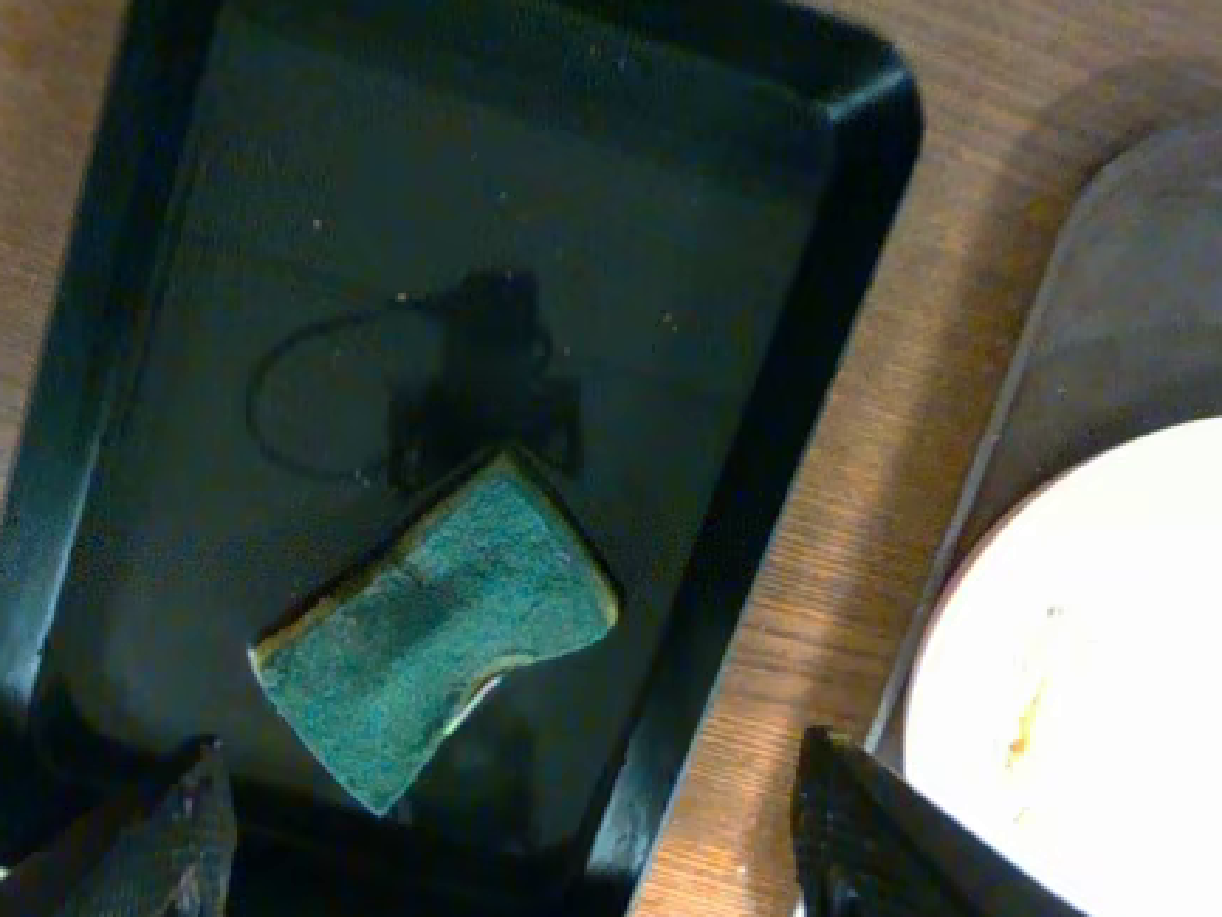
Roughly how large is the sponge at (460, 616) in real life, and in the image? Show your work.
True span ≈ 9.3 cm
Edge pixels: (302, 741), (573, 529)
Span in the image = sqrt((573 - 302)^2 + (741 - 529)^2) = 344 px
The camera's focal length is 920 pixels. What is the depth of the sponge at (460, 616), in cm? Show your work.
Depth = focal length * true span / span in the image = 920 * 9.3 / 344 = 24.9 cm
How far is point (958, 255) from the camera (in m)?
0.266
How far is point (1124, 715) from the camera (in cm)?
28.6
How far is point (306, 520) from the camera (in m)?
0.270
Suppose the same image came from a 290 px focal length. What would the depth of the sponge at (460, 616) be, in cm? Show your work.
Depth = focal length * true span / span in the image = 290 * 9.3 / 344 = 7.8 cm
